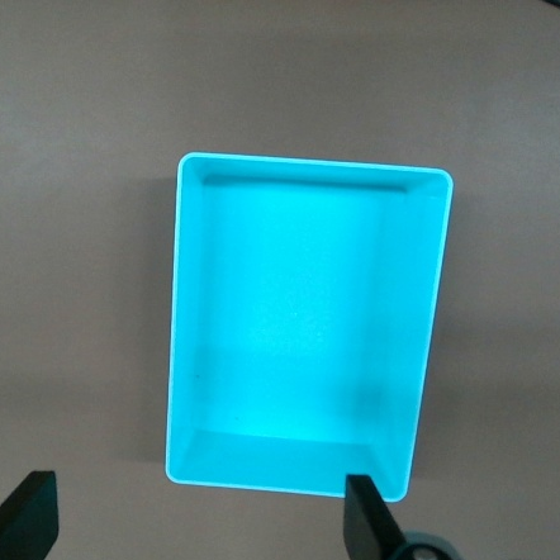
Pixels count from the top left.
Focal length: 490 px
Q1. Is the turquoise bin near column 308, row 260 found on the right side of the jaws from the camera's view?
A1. yes

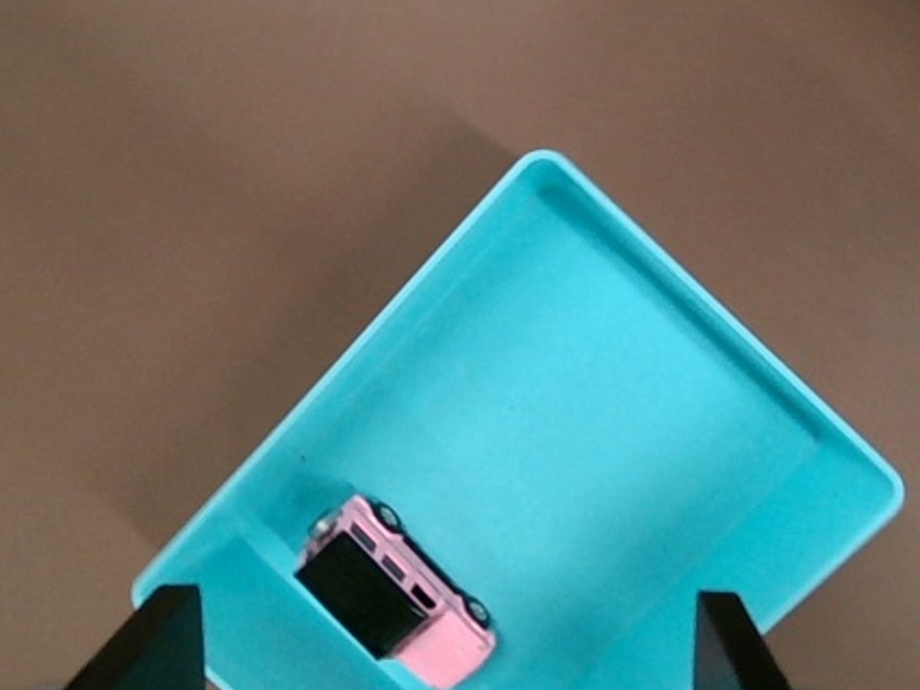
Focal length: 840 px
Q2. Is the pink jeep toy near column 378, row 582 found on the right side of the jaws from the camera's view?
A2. no

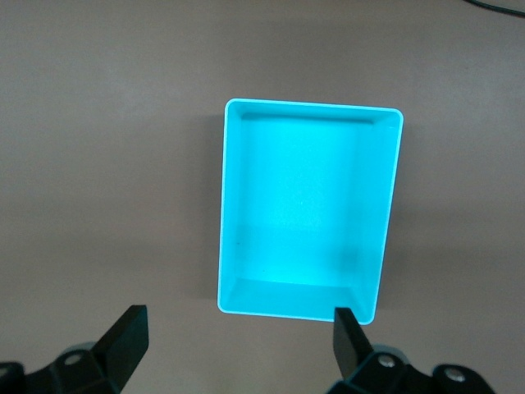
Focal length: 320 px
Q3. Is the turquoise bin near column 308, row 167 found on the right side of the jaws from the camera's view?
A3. yes

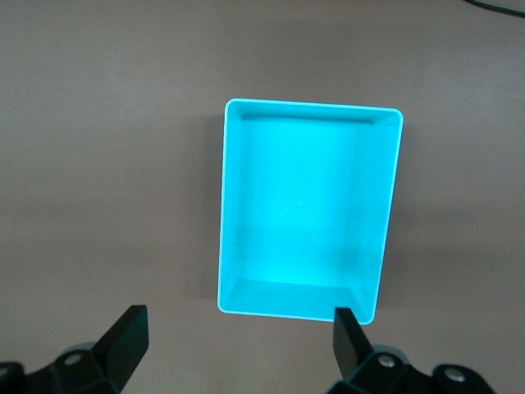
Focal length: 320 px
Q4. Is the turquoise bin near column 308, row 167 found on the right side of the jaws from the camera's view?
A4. yes

